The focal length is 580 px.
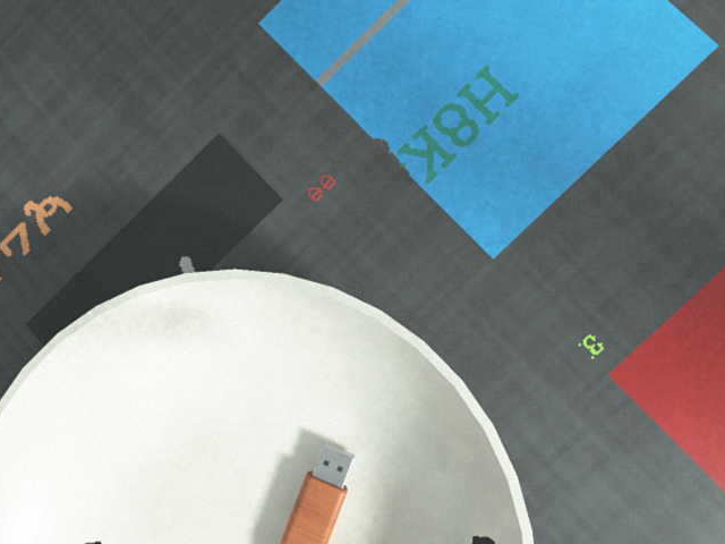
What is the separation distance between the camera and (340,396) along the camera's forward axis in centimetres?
21.2

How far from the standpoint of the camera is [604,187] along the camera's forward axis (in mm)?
217

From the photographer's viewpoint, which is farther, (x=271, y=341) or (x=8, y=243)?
(x=8, y=243)

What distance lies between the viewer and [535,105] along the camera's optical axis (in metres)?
0.221

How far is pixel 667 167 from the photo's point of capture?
0.216 metres

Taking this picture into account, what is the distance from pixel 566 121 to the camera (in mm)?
220

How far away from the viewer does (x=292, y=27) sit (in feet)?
0.751

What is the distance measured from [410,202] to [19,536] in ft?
0.611

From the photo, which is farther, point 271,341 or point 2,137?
point 2,137

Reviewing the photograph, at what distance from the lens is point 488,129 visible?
0.221m

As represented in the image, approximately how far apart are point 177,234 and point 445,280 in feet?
0.351

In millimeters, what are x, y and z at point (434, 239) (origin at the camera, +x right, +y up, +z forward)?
(27, 12, 221)

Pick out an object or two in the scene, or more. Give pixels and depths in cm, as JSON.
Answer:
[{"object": "USB stick", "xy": [320, 499], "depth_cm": 20.5}, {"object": "bowl", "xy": [236, 425], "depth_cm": 21.8}]

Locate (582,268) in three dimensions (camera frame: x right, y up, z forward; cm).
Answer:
(8.1, 0.1, 21.6)

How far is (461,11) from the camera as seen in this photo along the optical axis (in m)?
0.225

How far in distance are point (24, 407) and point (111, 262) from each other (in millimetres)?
63

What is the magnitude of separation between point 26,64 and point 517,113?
0.201m
